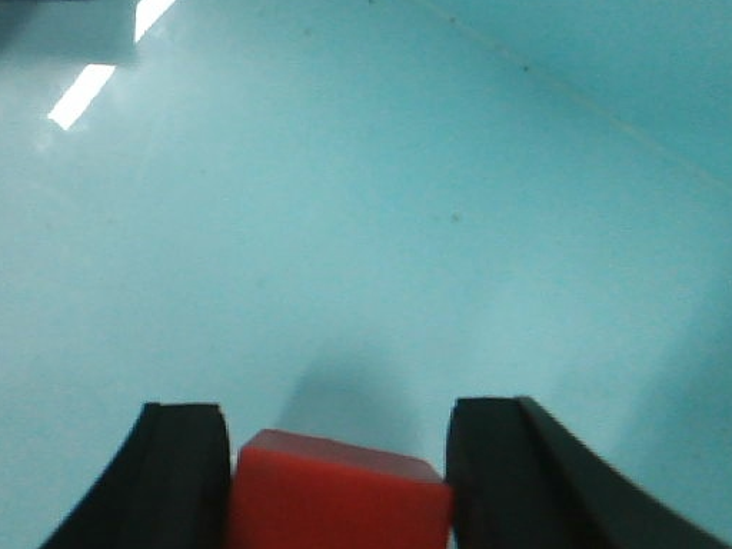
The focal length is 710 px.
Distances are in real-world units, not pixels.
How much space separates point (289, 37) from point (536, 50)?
60 mm

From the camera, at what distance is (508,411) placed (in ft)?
0.354

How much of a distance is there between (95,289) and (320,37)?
0.082 metres

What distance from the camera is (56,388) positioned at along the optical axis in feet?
0.520

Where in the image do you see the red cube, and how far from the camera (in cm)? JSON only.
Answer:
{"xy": [335, 531], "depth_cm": 10.0}

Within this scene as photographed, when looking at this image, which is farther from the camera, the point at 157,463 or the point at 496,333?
the point at 496,333

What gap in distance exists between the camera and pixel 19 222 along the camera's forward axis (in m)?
0.163

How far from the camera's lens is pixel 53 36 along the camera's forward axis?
16.9cm

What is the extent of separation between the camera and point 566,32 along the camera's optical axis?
16.0 centimetres

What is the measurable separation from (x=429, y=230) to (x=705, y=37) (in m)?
0.068

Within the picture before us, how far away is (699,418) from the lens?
6.57 inches

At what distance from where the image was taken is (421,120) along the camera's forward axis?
17.2 cm

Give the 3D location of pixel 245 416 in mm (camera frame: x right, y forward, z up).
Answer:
(-27, 160, -32)

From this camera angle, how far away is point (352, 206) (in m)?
0.168

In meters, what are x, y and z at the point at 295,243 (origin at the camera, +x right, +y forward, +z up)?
(-0.017, 0.166, 0.007)

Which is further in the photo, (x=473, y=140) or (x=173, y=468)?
(x=473, y=140)
